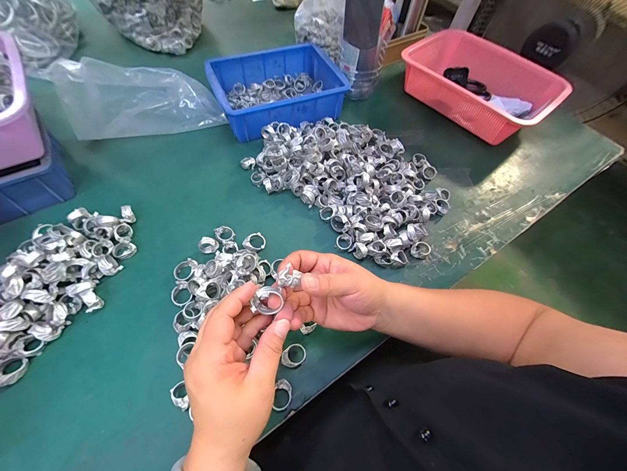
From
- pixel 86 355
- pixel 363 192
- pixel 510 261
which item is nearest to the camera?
pixel 86 355

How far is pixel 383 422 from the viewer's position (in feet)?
0.693

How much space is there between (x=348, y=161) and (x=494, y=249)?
0.275m

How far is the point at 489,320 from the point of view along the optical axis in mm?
294

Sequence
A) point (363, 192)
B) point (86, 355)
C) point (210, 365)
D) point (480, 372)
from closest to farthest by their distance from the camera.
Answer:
1. point (210, 365)
2. point (480, 372)
3. point (86, 355)
4. point (363, 192)

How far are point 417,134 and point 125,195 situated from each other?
55.5 centimetres

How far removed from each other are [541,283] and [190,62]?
1576mm

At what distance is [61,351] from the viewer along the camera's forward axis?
31.8 cm

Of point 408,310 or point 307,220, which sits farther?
point 307,220

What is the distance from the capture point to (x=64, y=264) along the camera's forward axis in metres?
0.340

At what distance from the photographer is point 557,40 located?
0.590m

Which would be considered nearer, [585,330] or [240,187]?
[585,330]

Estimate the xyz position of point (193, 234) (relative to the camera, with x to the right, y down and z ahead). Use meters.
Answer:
(-0.185, -0.001, 0.414)

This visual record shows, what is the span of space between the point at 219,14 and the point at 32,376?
93.2 centimetres

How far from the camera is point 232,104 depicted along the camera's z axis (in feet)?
1.745

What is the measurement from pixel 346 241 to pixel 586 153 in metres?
0.575

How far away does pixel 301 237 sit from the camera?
420 mm

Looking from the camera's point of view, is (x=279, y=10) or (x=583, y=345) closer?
(x=583, y=345)

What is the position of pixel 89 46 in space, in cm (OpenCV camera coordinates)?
(-53.4, -45.0, 63.9)

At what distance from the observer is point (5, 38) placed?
36.8 centimetres

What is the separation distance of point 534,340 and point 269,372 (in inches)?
10.37

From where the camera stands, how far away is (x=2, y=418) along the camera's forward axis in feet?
0.922

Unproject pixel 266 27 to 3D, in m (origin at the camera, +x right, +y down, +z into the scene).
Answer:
(-0.135, -0.601, 0.774)
